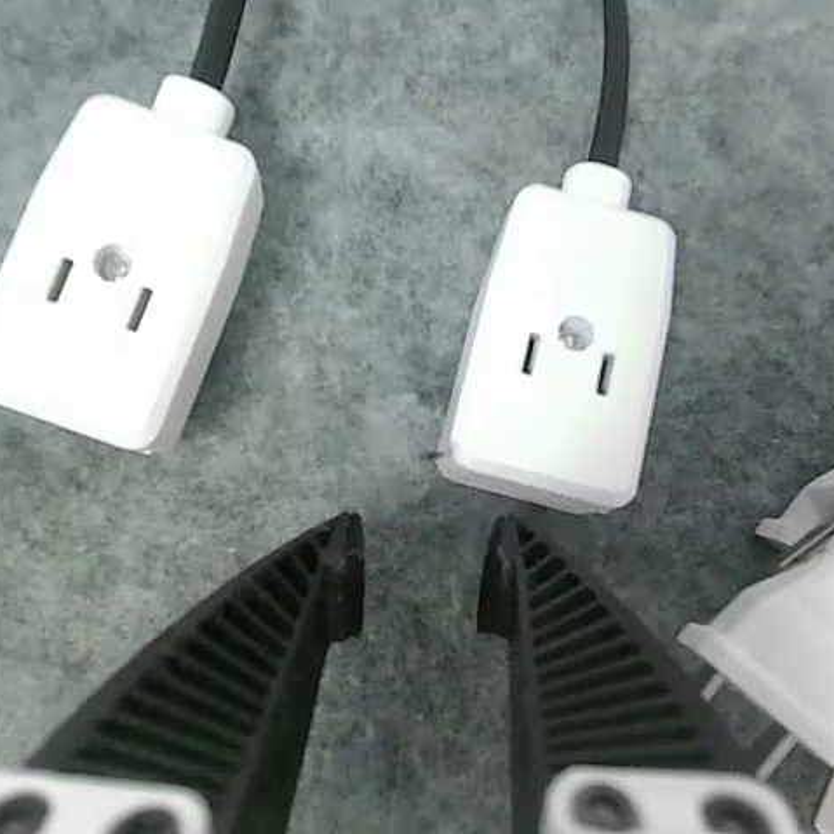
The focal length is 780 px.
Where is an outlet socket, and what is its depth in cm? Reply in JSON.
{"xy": [563, 347], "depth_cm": 12.4}
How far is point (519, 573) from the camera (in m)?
0.11
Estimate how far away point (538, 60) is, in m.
0.15
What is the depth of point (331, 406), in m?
0.14
